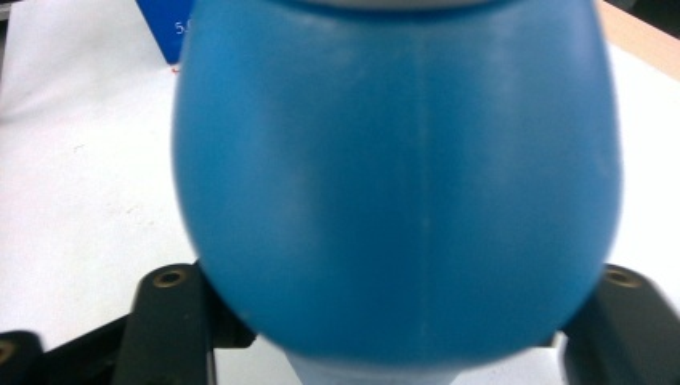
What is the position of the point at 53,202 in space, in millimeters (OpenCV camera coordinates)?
(-190, 7, 230)

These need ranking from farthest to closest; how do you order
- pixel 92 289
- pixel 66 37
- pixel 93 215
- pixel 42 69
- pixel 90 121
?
pixel 66 37
pixel 42 69
pixel 90 121
pixel 93 215
pixel 92 289

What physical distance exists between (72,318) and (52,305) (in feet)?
0.054

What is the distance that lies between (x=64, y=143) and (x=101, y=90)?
0.060 meters

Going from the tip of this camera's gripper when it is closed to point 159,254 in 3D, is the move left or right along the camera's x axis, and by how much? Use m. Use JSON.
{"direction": "left", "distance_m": 0.115}

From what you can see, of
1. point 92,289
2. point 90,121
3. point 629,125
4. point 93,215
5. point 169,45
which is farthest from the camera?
point 169,45

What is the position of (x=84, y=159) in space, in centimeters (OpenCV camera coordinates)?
(-18.4, -2.4, 25.0)

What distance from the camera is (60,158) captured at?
25.2 centimetres

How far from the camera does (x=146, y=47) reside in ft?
1.077

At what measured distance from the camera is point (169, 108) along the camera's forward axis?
278 mm

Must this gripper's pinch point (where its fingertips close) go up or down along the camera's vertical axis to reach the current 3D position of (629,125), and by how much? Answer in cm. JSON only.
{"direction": "up", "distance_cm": 5.4}

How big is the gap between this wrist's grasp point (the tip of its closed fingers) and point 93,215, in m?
0.200

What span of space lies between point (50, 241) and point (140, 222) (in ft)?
0.178

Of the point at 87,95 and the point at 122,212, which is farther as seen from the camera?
the point at 87,95

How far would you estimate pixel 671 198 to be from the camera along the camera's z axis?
0.214 m

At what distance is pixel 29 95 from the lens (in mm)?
294

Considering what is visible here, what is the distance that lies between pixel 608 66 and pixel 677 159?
0.322ft

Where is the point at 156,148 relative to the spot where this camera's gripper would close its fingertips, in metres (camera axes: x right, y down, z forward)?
(-0.143, -0.039, 0.142)

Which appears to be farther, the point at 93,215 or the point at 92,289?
the point at 93,215

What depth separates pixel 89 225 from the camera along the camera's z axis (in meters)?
0.218

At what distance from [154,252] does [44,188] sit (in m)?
0.105

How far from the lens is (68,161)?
0.821ft

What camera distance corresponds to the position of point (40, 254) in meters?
0.208

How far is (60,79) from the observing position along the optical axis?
1.004 feet

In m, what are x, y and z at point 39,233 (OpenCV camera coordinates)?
(-0.188, 0.026, 0.216)

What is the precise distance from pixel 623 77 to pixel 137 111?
0.391 metres
